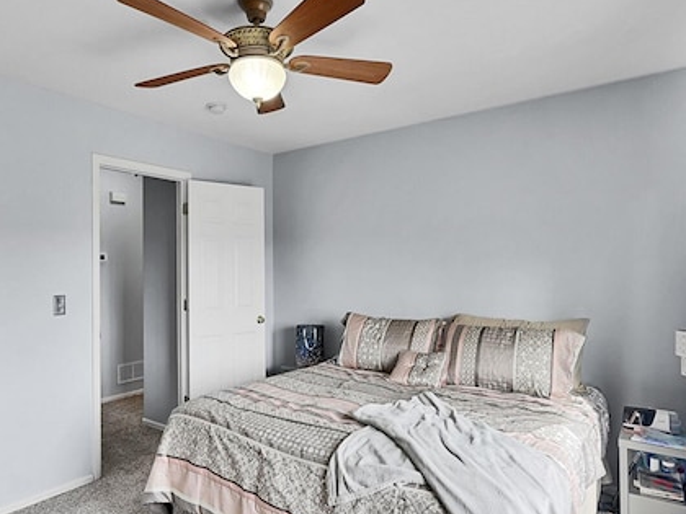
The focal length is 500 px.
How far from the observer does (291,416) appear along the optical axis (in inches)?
94.3

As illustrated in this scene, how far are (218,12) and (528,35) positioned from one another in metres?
1.47

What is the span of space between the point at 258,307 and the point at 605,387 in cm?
268

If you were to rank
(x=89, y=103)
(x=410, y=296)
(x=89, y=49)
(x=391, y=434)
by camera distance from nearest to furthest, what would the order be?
(x=391, y=434)
(x=89, y=49)
(x=89, y=103)
(x=410, y=296)

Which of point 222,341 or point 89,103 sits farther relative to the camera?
point 222,341

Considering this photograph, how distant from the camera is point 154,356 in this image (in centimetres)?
433

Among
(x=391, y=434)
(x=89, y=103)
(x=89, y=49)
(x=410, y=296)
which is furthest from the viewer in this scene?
(x=410, y=296)

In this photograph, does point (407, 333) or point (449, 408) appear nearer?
point (449, 408)

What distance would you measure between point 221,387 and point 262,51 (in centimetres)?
291

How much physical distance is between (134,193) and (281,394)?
3668 mm

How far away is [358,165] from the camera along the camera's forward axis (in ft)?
14.0

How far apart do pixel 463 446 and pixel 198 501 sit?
52.4 inches

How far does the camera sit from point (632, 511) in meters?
2.51

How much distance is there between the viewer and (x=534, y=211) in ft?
11.3

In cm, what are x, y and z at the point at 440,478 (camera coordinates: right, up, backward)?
(33, -78, -175)

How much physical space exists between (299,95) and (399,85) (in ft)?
2.08

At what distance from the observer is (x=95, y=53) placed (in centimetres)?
248

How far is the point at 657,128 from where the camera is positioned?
9.91ft

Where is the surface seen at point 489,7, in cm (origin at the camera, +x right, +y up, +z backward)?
(62, 107, -220)

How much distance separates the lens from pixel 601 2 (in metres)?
2.20

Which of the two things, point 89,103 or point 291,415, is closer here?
point 291,415

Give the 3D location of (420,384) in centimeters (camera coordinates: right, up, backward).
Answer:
(46, -78, -304)

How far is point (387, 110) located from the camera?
3573 millimetres
